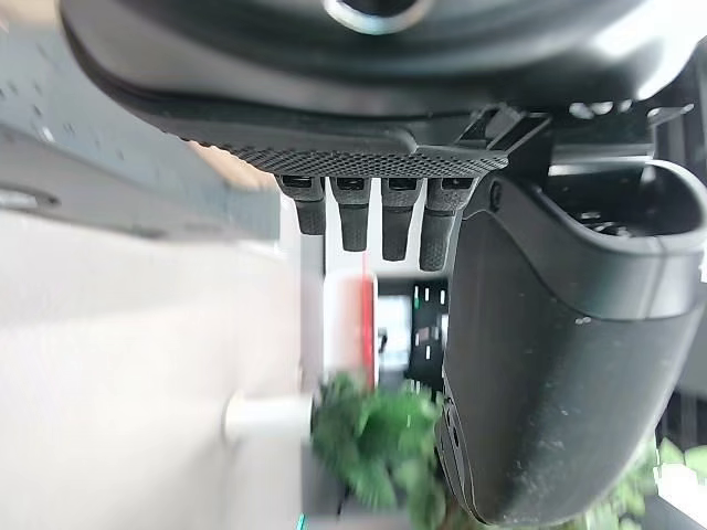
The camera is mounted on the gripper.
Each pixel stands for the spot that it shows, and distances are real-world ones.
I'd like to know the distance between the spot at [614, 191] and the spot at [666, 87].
1.7 centimetres

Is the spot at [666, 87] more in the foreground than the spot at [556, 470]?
yes

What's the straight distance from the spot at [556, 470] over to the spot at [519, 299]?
4.2 centimetres

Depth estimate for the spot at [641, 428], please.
7.1 centimetres

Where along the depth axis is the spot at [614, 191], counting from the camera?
6.4 centimetres

